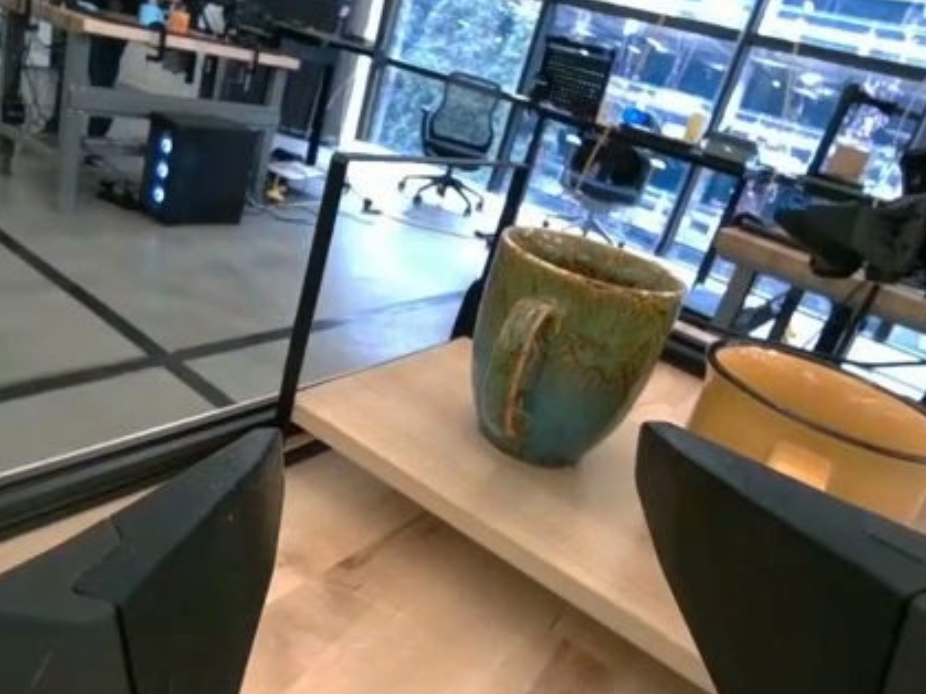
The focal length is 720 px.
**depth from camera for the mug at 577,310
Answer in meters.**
It's roughly 0.337 metres from the lens.

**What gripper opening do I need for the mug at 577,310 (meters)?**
Close to 0.091 metres.

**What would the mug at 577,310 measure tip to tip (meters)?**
It measures roughly 0.135 metres.

